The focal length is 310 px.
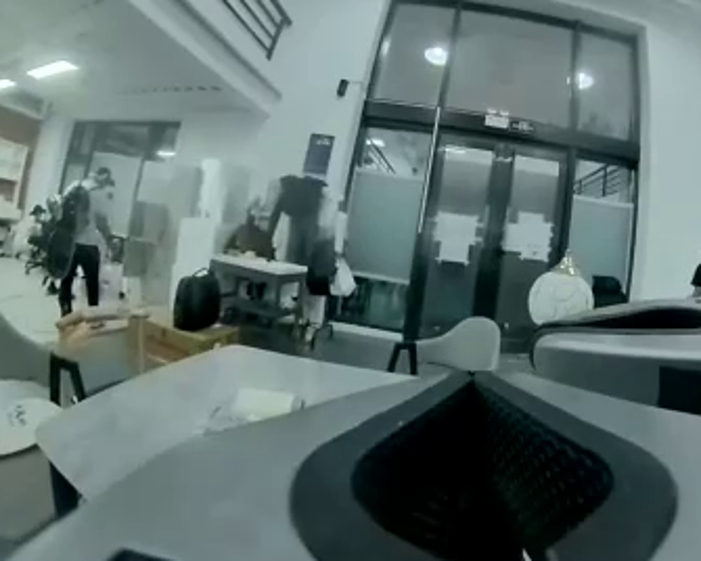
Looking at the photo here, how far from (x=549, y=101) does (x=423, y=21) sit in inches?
78.58

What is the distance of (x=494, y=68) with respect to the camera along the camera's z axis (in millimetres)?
3001

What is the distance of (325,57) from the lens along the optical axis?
3.318 metres

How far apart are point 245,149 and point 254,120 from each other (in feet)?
1.202

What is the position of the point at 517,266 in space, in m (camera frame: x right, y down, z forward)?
(1.816, -0.105, 3.164)

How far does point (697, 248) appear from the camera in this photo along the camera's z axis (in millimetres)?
2137

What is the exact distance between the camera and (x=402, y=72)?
3.360m

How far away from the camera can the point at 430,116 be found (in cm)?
324.8

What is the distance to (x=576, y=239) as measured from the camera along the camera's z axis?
2.921 metres

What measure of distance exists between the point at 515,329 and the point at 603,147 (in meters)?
2.437

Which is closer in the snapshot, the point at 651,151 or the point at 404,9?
the point at 651,151

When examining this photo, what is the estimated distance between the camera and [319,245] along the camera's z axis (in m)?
3.134

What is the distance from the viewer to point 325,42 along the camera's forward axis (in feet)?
10.843

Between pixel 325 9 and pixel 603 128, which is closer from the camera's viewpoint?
pixel 603 128

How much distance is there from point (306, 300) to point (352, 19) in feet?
10.985

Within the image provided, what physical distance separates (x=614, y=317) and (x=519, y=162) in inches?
143.42

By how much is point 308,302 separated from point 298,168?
4.740 ft

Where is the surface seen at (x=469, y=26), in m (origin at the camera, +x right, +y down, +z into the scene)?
(1.307, -3.259, 3.040)

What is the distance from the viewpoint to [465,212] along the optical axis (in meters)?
3.293

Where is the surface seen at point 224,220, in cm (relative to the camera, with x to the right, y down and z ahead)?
(-136.5, -59.7, 349.3)
